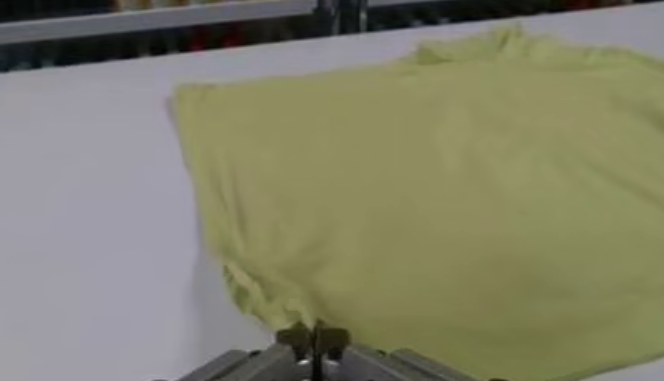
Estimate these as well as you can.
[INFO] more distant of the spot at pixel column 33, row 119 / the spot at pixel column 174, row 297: The spot at pixel column 33, row 119.
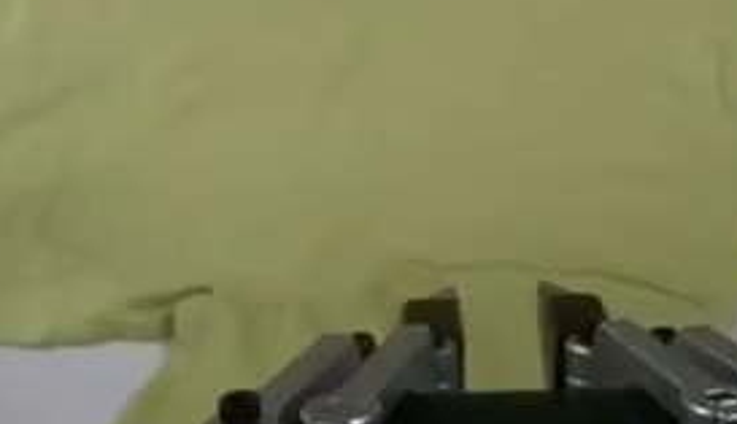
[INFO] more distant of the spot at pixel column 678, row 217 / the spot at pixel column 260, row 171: The spot at pixel column 260, row 171.
